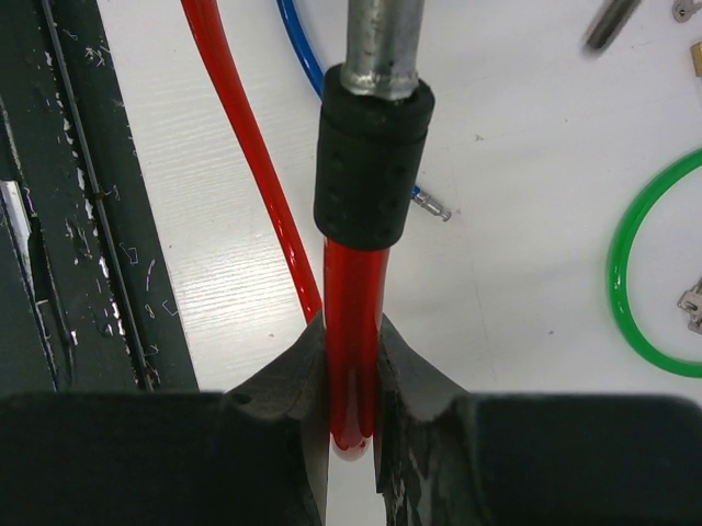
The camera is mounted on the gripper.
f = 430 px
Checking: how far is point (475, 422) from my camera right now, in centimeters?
3.3 cm.
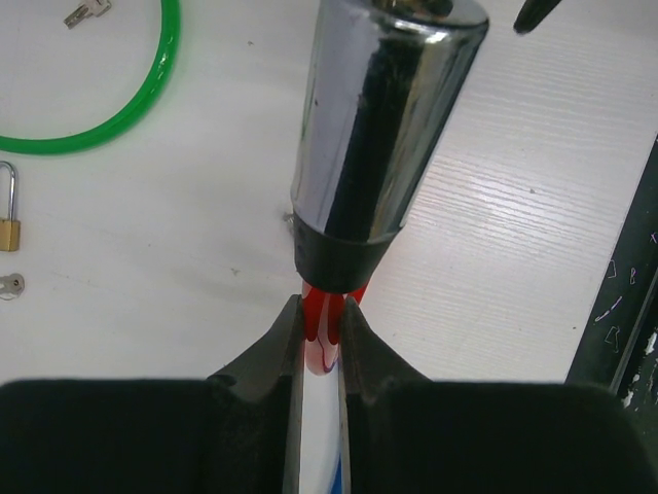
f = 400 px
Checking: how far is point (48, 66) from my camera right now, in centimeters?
31.5 cm.
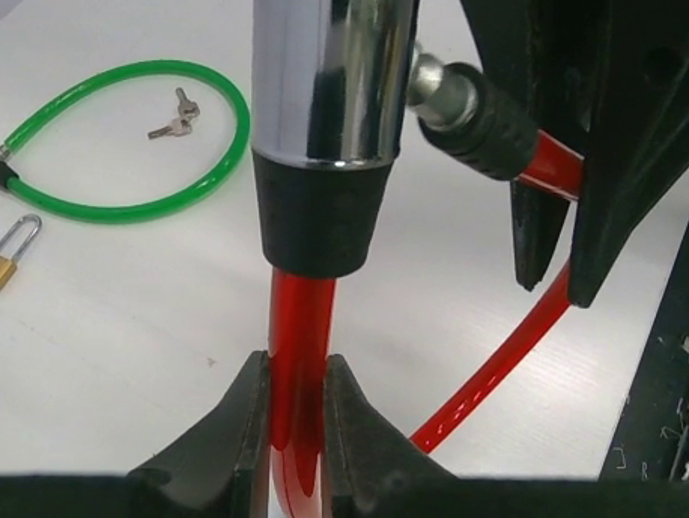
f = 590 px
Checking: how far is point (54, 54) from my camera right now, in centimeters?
59.4 cm.
